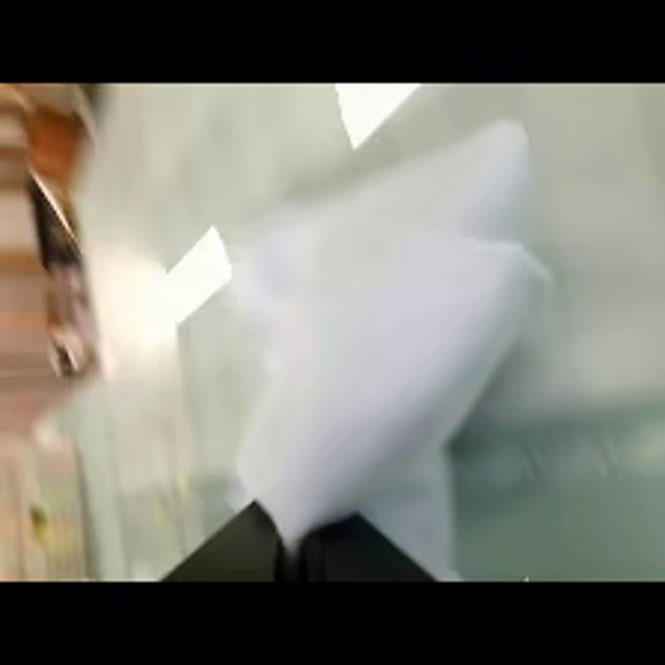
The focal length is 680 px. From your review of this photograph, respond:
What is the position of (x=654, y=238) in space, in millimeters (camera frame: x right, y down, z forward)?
(111, -40, 208)

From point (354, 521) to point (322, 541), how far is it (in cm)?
1.2

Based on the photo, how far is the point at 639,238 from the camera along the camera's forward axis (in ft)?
0.695

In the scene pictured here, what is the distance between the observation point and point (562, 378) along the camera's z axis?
237 mm

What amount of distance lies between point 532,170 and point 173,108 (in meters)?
0.340

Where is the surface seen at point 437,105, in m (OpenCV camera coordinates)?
(0.061, -0.109, 0.280)

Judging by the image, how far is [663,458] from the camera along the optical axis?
0.212 meters

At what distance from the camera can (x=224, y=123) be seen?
439mm

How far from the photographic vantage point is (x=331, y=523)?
16.1cm

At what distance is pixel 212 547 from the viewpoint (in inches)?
5.70

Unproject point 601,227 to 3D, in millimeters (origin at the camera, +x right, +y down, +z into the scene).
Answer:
(102, -47, 222)

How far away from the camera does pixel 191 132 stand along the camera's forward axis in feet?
1.580

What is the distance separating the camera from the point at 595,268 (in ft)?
0.737

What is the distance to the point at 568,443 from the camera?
23.8cm
